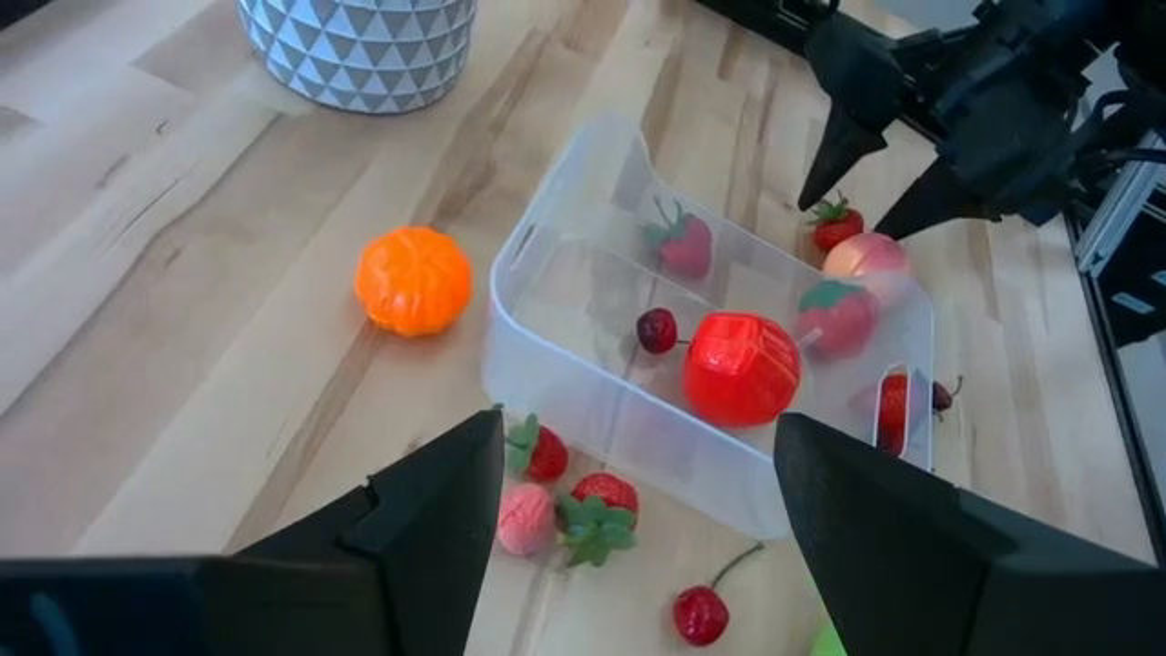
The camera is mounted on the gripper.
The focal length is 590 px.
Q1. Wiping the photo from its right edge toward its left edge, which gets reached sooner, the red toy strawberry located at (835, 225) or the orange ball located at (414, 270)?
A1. The red toy strawberry

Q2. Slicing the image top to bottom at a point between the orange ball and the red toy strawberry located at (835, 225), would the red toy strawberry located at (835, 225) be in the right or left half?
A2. Right

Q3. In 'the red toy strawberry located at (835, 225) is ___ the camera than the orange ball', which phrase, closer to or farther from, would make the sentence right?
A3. Farther from

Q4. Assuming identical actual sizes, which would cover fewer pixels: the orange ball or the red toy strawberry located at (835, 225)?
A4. The red toy strawberry

